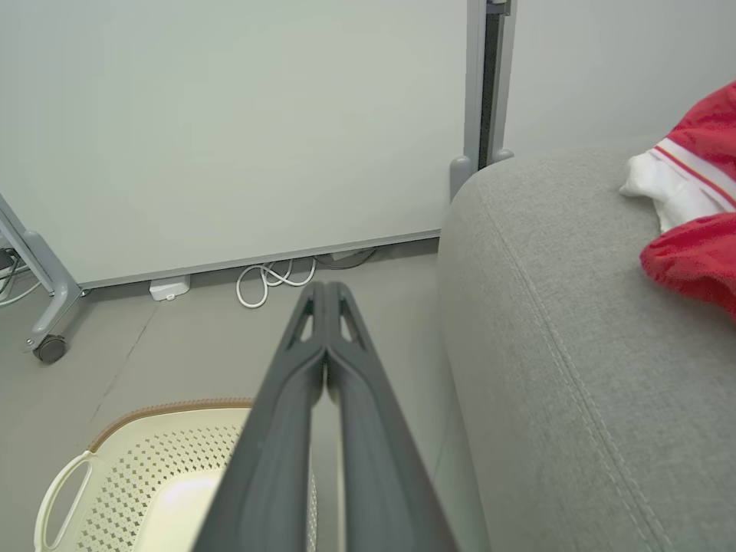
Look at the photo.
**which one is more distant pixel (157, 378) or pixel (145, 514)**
pixel (157, 378)

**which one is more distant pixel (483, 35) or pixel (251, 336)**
pixel (251, 336)

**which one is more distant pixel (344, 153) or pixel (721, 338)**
pixel (344, 153)

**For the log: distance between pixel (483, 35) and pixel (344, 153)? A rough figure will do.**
about 0.30 metres

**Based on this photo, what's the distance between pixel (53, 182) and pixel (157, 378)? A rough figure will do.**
about 0.46 metres

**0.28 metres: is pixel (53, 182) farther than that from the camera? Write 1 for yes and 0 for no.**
1

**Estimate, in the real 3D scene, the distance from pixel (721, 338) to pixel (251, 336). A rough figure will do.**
about 0.70 metres

